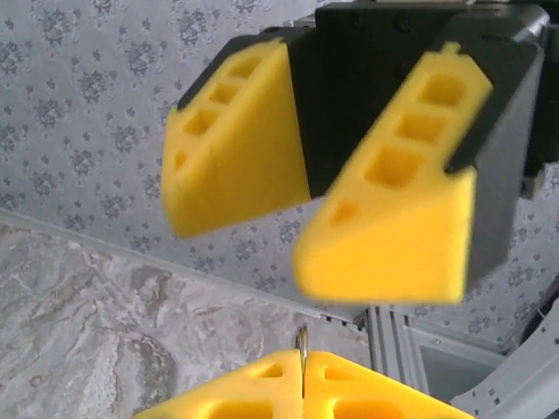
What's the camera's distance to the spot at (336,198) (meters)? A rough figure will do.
Approximately 0.09 m

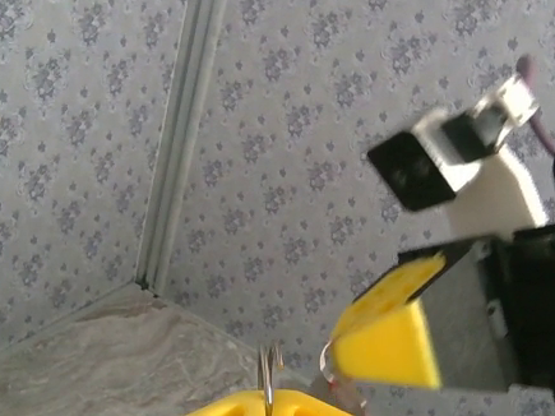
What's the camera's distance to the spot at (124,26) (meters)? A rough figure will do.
Approximately 0.64 m

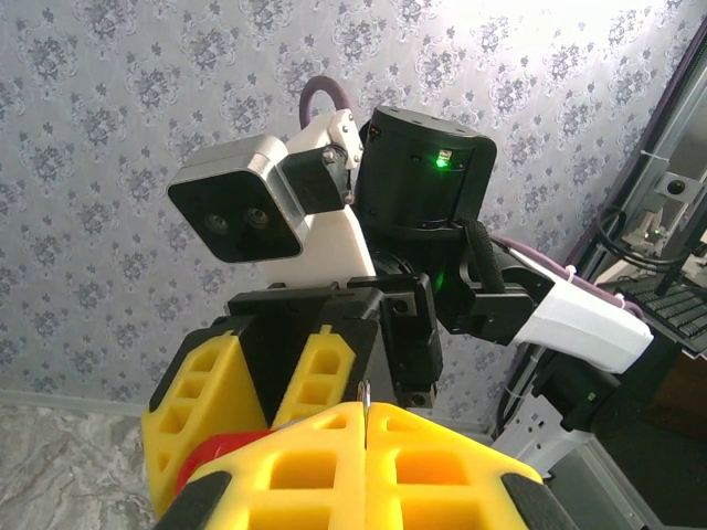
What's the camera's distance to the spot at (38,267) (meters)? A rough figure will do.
Approximately 0.62 m

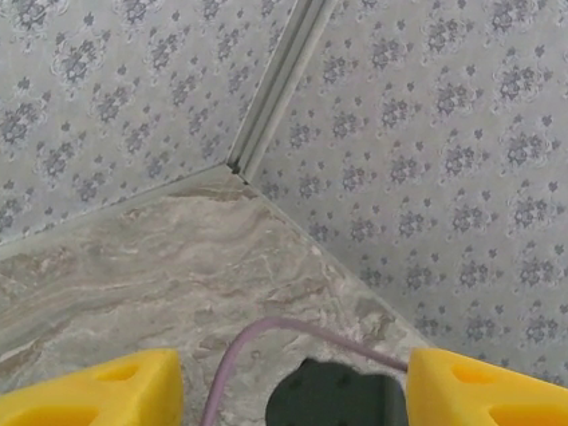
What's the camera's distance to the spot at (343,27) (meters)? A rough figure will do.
Approximately 0.77 m

